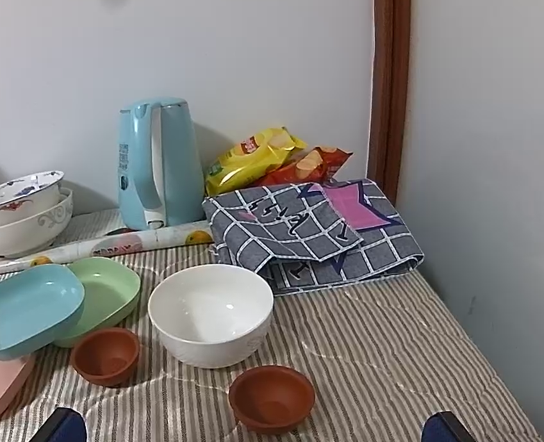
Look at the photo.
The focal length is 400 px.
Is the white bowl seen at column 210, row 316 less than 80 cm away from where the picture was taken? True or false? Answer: true
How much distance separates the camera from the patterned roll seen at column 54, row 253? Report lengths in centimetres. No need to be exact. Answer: ~53 cm
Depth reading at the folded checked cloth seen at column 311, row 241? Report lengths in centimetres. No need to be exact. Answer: ~52 cm
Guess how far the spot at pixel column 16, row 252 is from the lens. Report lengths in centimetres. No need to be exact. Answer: ~52 cm
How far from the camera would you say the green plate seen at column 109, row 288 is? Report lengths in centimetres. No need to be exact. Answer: ~48 cm
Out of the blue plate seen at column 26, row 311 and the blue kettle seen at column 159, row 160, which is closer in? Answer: the blue plate
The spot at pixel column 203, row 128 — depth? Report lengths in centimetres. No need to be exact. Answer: ~71 cm
